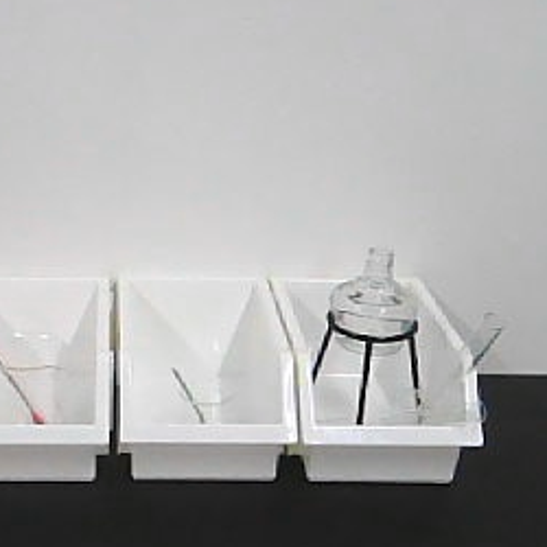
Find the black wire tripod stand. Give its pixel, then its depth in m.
(405, 335), 1.050 m
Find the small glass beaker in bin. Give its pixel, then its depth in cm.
(27, 353), 111.7 cm
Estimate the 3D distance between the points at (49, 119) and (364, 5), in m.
0.31
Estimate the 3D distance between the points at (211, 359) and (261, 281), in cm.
9.9
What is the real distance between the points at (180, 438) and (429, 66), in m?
0.43
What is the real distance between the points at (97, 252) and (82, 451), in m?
0.25
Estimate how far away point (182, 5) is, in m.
1.00
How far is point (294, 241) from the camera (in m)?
1.09
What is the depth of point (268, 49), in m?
1.01
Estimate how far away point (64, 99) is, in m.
1.03
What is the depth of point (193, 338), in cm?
112.2
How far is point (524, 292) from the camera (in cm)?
112.2
